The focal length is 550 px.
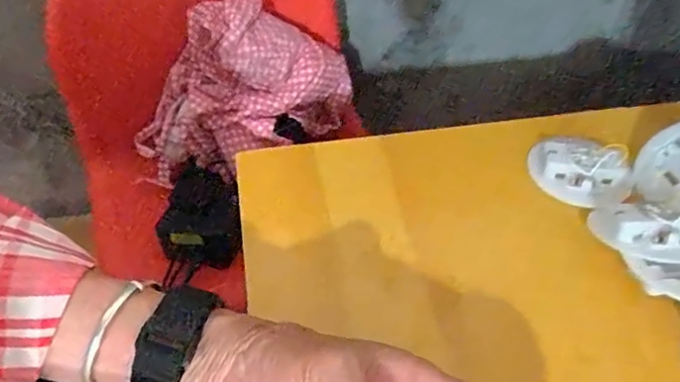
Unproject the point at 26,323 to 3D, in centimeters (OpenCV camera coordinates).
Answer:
(-13.7, 5.8, 24.1)

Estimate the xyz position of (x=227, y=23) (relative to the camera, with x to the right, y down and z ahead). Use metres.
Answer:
(-0.107, -0.160, 0.526)

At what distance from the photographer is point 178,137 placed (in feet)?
1.878

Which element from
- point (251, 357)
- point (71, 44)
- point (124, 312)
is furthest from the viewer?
point (71, 44)

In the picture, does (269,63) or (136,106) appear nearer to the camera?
(269,63)

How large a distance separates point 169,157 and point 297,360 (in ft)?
1.424

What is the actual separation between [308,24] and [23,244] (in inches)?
16.74

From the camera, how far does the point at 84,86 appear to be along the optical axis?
2.051 feet

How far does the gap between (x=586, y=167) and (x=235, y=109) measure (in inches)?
13.44

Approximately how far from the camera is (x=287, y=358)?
0.221 m

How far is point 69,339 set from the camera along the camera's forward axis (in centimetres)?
24.6

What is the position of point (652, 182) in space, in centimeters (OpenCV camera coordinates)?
(20.4, -0.6, 36.0)

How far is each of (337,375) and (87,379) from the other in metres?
0.121

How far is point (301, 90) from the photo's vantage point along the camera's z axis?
57.5cm

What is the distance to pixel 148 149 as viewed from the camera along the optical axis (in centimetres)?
60.8

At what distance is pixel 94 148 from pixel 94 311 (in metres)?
0.435

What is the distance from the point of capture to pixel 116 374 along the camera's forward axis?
0.809 ft

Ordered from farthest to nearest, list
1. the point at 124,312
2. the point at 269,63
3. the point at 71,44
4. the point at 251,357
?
the point at 71,44
the point at 269,63
the point at 124,312
the point at 251,357

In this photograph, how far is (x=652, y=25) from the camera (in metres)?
0.825

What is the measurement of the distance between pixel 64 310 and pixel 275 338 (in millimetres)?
97

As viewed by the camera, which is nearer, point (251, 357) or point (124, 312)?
point (251, 357)

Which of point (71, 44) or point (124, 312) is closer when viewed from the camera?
point (124, 312)

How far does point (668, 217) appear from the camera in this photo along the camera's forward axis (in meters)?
0.313
